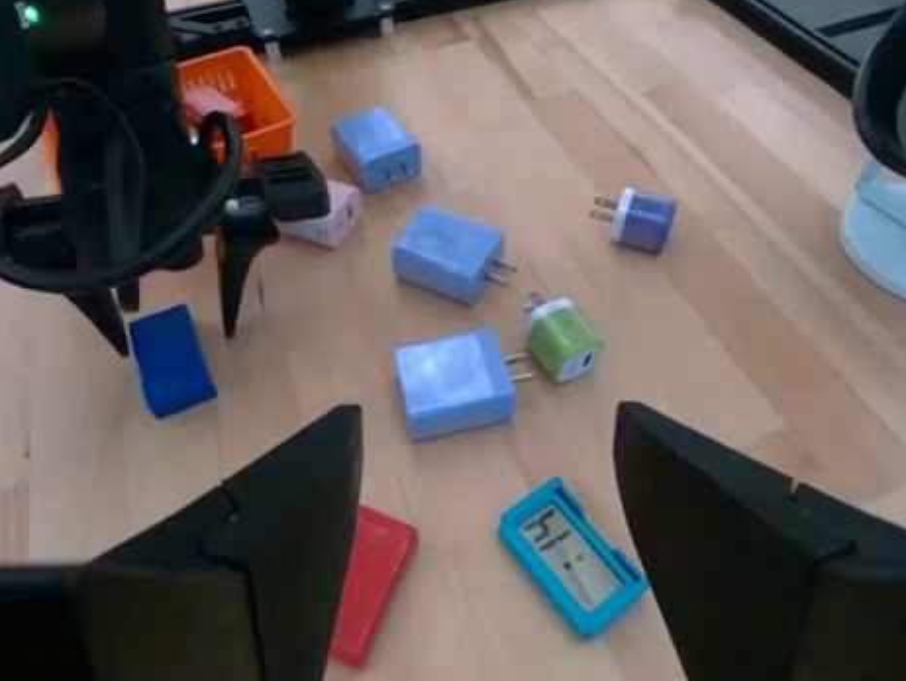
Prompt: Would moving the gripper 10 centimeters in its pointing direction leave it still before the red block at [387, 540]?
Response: yes

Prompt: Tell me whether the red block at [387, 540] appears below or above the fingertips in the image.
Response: The red block at [387, 540] appears below the fingertips in the image.

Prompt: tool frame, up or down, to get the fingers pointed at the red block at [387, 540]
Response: Shift down.

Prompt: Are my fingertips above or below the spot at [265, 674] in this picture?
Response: In the picture, the fingertips are above the spot at [265, 674].

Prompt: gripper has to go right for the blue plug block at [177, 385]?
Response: no

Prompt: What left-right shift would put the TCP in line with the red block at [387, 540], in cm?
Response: Estimate: 3.2 centimeters left.

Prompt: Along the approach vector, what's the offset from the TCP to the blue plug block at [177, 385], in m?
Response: Something like 0.210 meters.

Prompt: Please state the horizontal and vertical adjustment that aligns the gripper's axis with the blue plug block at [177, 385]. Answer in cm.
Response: Shift 14.8 centimeters left and 9.5 centimeters down.

